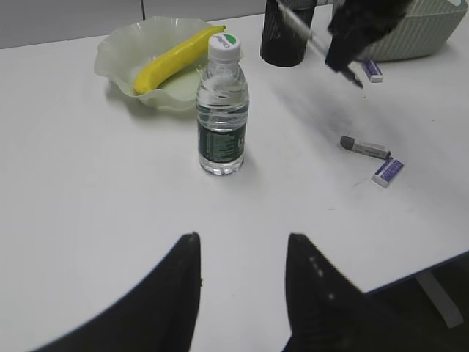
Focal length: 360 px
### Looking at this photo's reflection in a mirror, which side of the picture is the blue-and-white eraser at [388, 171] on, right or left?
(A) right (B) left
B

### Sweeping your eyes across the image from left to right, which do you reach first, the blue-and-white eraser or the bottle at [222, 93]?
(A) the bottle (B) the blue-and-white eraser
A

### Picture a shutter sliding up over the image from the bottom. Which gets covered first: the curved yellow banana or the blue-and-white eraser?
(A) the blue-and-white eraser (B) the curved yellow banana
A

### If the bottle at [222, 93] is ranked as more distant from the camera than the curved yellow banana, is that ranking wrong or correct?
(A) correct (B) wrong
B

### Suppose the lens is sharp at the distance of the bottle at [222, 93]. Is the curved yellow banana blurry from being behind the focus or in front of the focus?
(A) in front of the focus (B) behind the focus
B

